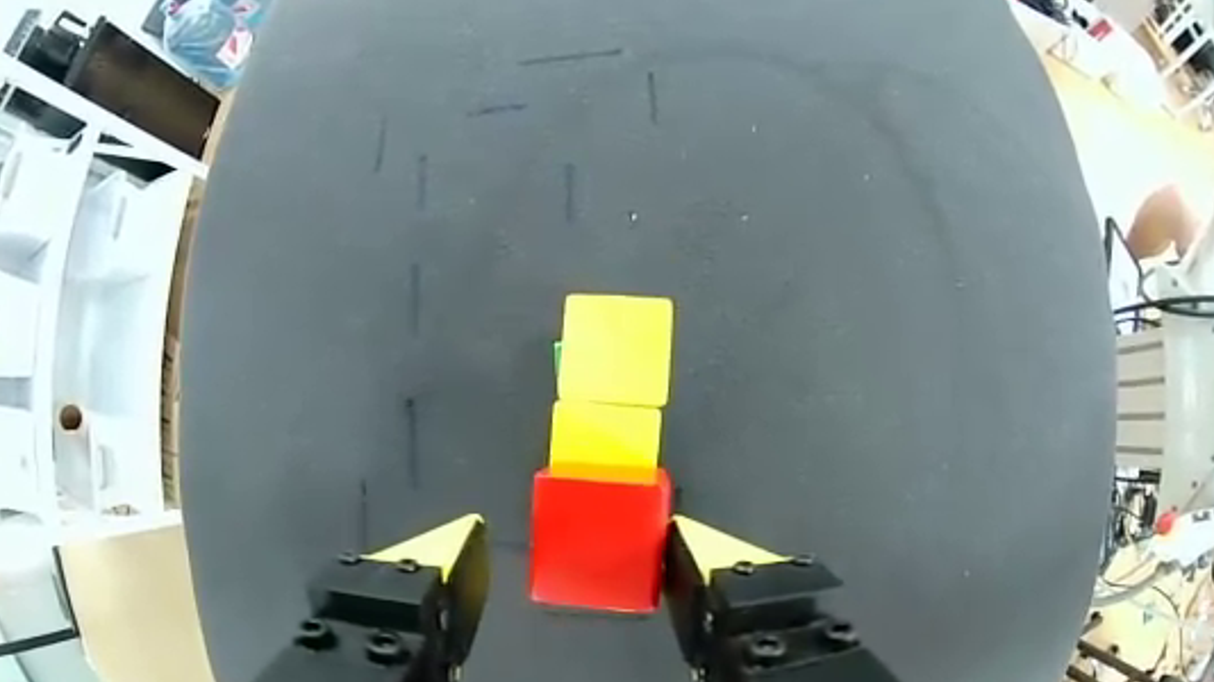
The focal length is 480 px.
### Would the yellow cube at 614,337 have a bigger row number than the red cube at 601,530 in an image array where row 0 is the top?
no

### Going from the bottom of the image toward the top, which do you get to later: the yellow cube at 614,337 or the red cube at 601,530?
the yellow cube

